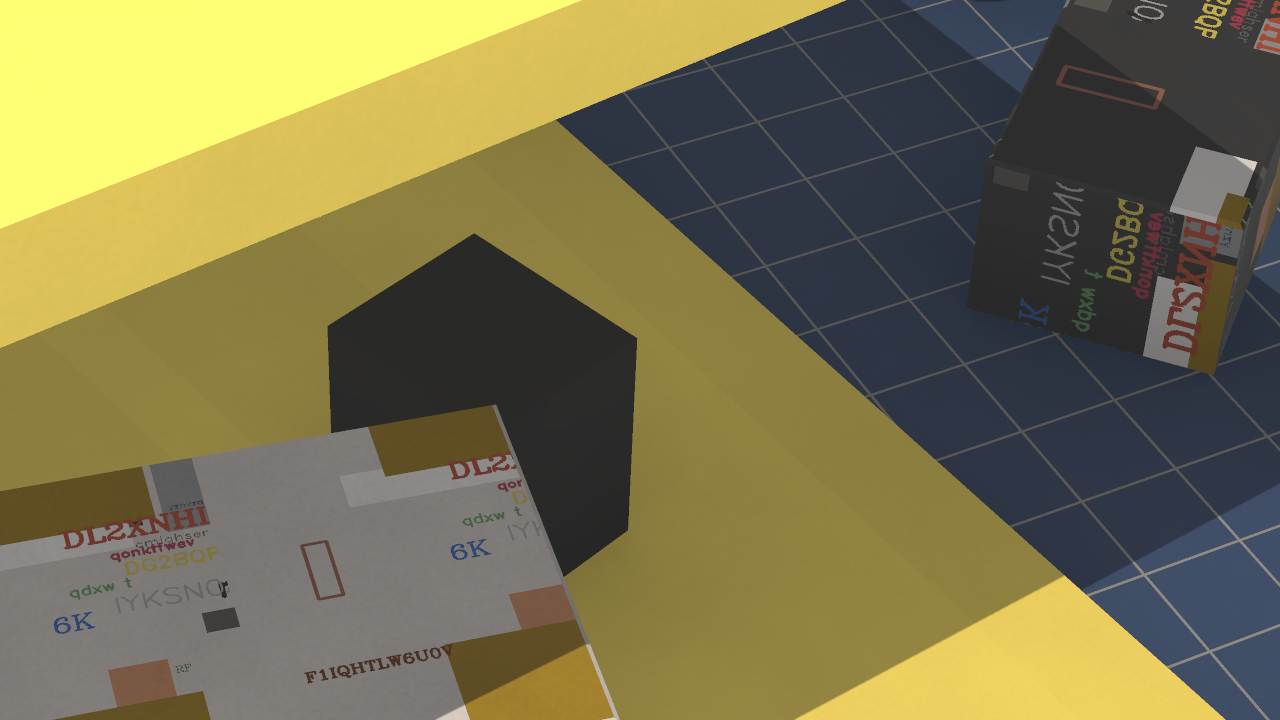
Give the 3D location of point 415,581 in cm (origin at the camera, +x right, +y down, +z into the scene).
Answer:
(-3.1, 3.0, 45.7)

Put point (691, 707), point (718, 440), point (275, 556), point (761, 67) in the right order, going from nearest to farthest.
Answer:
point (275, 556) → point (691, 707) → point (718, 440) → point (761, 67)

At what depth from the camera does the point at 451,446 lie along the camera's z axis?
0.477 meters

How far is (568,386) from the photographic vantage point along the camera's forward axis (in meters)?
0.538

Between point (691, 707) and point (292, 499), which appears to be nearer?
point (292, 499)

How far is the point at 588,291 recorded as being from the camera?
0.623 m

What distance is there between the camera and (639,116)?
0.685 metres

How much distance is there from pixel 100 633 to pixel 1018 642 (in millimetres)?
177

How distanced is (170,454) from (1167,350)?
7.43 inches

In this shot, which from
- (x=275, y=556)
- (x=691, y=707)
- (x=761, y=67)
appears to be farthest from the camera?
(x=761, y=67)

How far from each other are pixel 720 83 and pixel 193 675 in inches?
11.06

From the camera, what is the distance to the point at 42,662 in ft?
1.455

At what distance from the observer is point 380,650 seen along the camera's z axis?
44.7 centimetres

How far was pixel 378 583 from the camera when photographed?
45.6 cm

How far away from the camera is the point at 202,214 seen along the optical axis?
294 mm

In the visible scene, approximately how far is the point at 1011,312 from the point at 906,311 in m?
0.020

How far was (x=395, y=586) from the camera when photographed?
1.497ft

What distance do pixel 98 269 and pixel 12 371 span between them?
1.043 ft

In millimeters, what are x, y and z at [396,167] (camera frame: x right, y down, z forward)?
(-22, -18, 306)

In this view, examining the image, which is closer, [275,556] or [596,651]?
[275,556]

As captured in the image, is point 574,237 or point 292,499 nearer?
point 292,499

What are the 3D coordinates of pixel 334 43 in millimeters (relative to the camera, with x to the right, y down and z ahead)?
(-28, -29, 302)

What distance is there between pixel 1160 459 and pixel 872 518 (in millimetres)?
65
